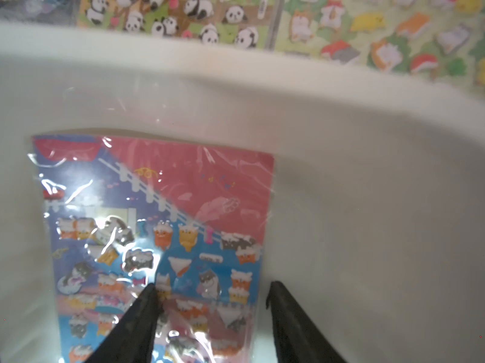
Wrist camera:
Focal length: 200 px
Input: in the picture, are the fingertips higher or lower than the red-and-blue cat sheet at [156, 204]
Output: The fingertips are lower in the picture.
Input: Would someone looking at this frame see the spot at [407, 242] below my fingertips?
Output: No.
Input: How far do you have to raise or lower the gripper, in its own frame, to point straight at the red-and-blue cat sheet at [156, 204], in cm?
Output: The up/down offset of the red-and-blue cat sheet at [156, 204] from the tool axis, in gripper coordinates, is 3.5 cm up.
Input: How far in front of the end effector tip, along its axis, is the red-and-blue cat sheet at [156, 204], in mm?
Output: Still 17 mm.
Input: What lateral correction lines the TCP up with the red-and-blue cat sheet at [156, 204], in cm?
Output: 2.8 cm to the left to line up with the red-and-blue cat sheet at [156, 204].
